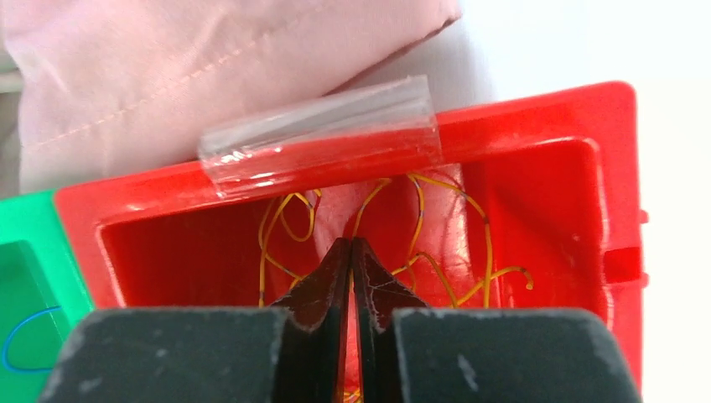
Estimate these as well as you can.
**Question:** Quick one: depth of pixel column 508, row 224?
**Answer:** The distance from the camera to pixel column 508, row 224 is 4.7 in.

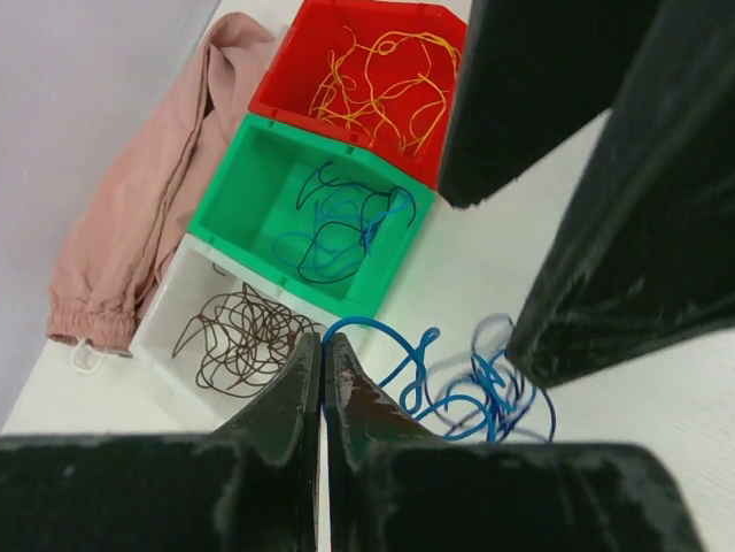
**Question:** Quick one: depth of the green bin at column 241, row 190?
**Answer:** The distance from the camera to the green bin at column 241, row 190 is 18.0 in.

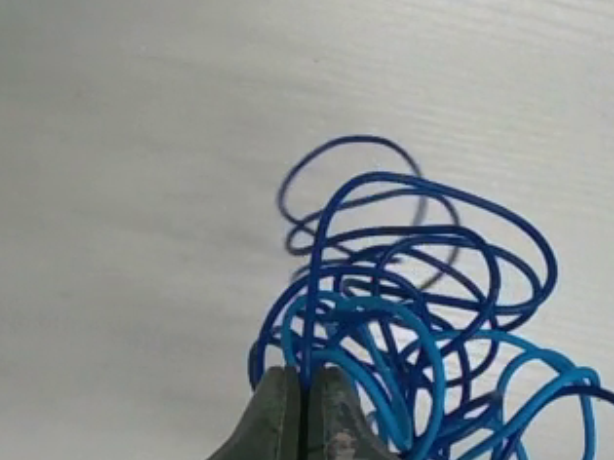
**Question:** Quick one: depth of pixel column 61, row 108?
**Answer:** The distance from the camera to pixel column 61, row 108 is 10.3 in.

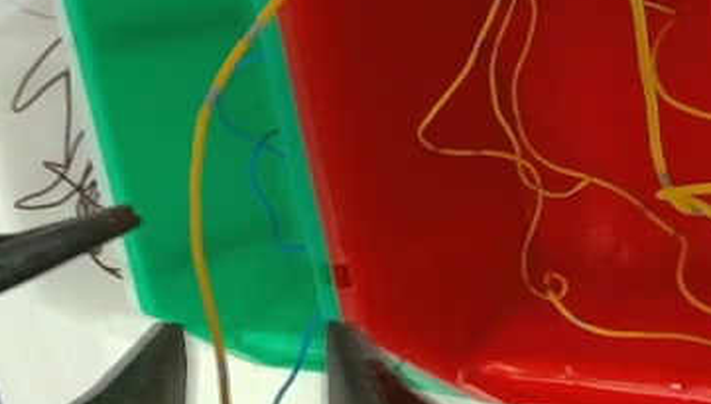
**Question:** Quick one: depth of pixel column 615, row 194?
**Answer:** The distance from the camera to pixel column 615, row 194 is 10.0 in.

